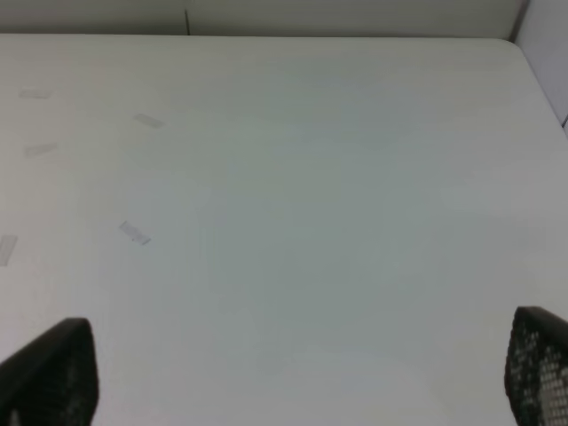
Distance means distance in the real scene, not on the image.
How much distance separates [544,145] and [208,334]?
345 mm

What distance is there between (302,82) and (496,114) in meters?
0.190

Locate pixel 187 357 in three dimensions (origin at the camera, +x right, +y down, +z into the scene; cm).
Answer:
(-6.2, 9.1, 34.5)

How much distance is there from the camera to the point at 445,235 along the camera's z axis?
1.378 feet

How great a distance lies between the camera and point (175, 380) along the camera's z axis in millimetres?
335

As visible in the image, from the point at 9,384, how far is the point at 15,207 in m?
0.362

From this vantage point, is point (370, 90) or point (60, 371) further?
point (370, 90)

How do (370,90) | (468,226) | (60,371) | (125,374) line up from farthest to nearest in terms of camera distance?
1. (370,90)
2. (468,226)
3. (125,374)
4. (60,371)

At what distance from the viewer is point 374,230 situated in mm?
421

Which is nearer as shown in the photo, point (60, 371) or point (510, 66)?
point (60, 371)

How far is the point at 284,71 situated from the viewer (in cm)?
55.6

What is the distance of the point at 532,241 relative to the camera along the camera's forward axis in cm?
41.8

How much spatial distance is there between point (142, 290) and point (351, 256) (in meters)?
0.152

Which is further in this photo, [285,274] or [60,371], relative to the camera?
[285,274]

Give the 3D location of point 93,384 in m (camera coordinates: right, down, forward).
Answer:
(-0.037, 0.033, 0.105)

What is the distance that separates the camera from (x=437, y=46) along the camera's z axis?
0.597 meters

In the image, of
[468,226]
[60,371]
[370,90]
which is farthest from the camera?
[370,90]

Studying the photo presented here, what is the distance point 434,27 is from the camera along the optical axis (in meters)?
0.607

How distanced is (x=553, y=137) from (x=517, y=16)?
0.176 m

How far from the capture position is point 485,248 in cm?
41.3

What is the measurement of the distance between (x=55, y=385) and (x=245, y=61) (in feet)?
1.669

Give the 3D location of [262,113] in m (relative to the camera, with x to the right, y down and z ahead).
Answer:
(-0.022, -0.095, 0.510)

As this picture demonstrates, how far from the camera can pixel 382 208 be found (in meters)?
0.436
